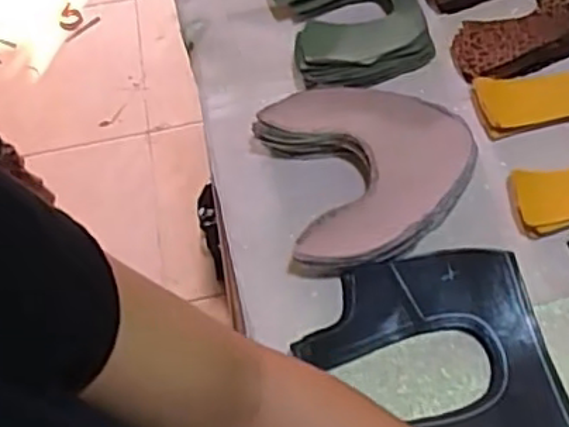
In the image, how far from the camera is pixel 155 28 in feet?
6.217

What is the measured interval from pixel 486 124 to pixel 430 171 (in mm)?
97

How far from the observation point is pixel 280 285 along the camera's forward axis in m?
0.666

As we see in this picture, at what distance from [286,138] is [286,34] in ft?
0.527

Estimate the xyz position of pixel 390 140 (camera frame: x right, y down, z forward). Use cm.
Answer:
(9.2, -6.4, 67.6)

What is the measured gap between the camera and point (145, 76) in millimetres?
1803

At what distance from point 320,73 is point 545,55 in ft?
0.708

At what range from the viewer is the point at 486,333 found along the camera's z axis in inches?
23.78

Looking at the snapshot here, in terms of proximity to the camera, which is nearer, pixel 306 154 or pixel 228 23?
pixel 306 154

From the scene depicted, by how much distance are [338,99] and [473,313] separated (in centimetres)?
22.4

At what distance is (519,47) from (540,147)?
10.1cm

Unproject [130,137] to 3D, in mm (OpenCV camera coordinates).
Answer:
(-339, -169, 1737)

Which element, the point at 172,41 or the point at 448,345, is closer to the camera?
the point at 448,345

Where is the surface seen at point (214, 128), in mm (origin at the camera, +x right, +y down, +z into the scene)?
(-67, -82, 755)

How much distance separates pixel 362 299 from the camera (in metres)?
0.641

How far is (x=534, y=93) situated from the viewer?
705 millimetres

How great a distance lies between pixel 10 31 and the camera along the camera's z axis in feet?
6.638

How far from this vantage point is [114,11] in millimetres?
1912

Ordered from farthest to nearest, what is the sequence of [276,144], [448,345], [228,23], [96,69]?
[96,69]
[228,23]
[276,144]
[448,345]

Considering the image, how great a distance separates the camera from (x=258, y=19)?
31.79 inches

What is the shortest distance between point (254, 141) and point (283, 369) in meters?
0.366

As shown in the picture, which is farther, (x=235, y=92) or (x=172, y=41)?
(x=172, y=41)

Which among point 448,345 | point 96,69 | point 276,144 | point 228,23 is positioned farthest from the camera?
point 96,69
